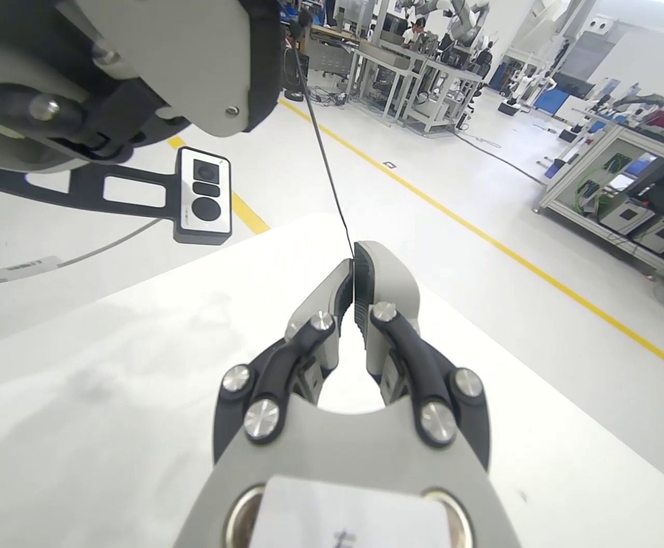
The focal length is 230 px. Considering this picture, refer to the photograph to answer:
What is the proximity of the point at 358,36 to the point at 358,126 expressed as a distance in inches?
59.01

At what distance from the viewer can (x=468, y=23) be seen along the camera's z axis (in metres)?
2.740

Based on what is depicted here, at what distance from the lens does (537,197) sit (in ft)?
9.496

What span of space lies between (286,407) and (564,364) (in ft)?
6.026

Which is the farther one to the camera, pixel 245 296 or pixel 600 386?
pixel 600 386

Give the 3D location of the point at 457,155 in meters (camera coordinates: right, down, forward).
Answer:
(1.485, -1.405, 3.227)

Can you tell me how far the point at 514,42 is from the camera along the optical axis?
4418 millimetres

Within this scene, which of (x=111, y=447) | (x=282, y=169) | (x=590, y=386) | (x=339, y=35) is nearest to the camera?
(x=111, y=447)

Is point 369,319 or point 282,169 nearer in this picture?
point 369,319

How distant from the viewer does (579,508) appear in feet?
0.919

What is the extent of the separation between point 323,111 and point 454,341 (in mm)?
3397

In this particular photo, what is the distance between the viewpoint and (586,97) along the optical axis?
175.76 inches

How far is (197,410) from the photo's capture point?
0.249 metres

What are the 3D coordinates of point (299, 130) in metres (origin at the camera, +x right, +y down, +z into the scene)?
(-0.560, -1.346, 2.467)

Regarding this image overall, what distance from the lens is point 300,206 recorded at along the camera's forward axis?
1609mm

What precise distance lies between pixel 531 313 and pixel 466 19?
337.5cm

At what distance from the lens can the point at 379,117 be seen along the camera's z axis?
135.23 inches

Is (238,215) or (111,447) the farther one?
(238,215)

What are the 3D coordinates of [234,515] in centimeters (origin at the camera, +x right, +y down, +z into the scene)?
(-2.3, 5.1, 4.5)

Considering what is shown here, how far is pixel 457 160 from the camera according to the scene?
10.129ft

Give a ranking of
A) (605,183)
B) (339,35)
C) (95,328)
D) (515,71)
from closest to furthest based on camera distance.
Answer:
(95,328) < (605,183) < (339,35) < (515,71)

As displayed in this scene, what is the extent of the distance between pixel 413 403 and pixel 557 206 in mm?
3306

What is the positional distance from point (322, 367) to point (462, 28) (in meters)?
4.125
